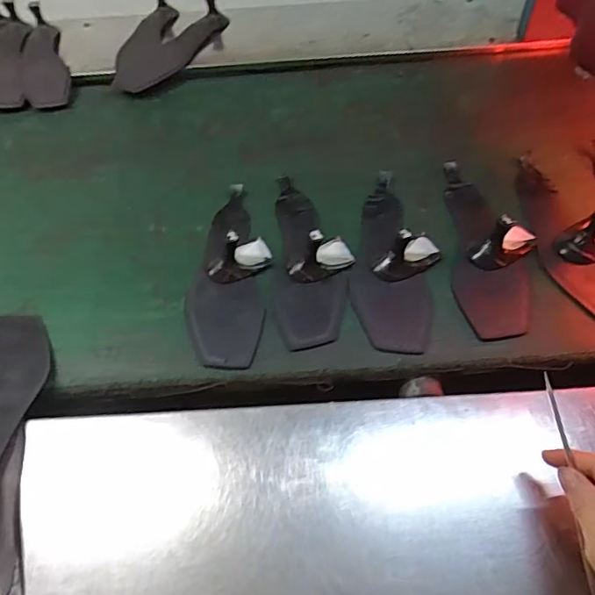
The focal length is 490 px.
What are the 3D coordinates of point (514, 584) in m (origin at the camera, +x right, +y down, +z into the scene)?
(0.168, 0.222, 0.383)

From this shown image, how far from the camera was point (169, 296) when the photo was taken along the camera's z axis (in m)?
0.573

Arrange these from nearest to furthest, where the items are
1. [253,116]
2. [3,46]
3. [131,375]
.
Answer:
[131,375] < [253,116] < [3,46]

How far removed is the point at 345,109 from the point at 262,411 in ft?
1.595

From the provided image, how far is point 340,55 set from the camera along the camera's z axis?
32.43 inches

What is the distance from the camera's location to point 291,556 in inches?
15.63

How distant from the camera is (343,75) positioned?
0.781 metres

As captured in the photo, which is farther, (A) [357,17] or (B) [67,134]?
(A) [357,17]

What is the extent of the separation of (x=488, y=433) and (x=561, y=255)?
0.251 meters

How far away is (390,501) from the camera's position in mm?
418

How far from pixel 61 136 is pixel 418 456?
0.686 meters

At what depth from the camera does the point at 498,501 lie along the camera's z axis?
1.370ft

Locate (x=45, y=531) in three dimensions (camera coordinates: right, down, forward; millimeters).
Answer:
(-214, 198, 419)

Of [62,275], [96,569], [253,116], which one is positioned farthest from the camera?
[253,116]

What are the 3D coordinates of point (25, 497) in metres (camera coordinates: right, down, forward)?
(-0.239, 0.176, 0.436)

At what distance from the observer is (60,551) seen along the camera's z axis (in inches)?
16.13

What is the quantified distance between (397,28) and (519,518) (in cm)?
79.4

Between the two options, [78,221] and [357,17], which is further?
[357,17]

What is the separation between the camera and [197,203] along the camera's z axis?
2.142ft

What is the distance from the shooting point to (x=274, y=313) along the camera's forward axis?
0.551 meters

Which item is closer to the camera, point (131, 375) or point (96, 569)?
point (96, 569)

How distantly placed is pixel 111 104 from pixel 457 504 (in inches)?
29.39

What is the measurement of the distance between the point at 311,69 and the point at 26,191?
1.540 feet
